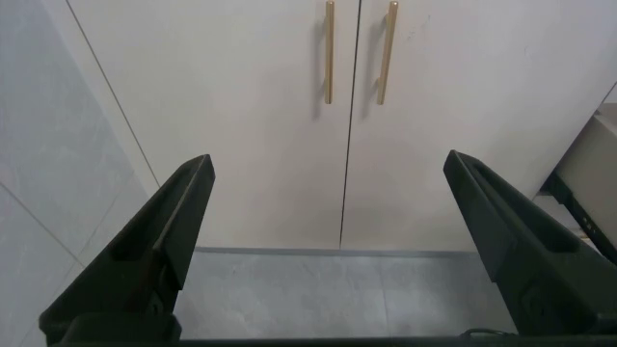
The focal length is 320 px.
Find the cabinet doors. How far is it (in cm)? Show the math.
Location: (435, 145)
Edge pixels: (352, 125), (582, 125)
Size in the image = 582 − 352 = 230 px
Real size ≈ 36.6 cm
Depth = focal length × real size / size in the image = 320 × 36.6 / 230 = 50.9 cm
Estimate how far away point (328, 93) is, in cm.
44.9
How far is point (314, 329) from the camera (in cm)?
71.9
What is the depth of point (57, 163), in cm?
43.4
